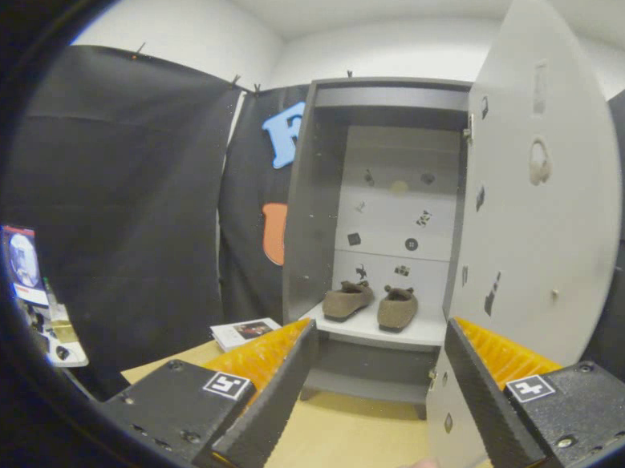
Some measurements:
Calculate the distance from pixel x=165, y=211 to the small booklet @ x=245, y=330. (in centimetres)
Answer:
Approximately 69.7 centimeters.
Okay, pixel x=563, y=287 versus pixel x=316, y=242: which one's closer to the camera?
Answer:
Pixel x=563, y=287.
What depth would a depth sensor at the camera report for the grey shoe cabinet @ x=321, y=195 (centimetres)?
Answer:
Approximately 68.1 centimeters.
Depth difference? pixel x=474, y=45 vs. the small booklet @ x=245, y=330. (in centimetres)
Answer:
Approximately 13.9 centimeters.
